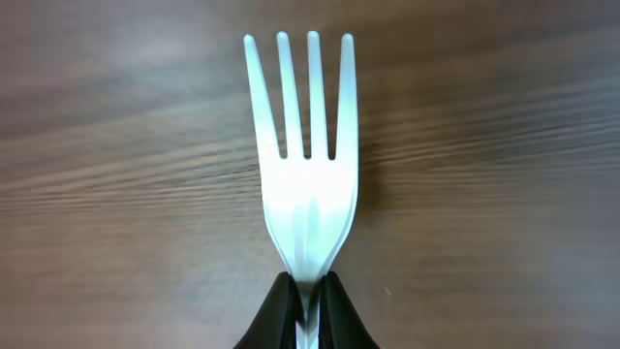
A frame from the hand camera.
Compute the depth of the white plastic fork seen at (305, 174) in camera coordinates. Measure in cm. 11.2 centimeters.
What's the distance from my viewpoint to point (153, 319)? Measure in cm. 13.9 centimeters.
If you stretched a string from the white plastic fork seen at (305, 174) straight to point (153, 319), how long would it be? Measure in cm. 9.7 centimeters.
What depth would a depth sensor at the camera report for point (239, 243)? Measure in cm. 12.5 centimeters.
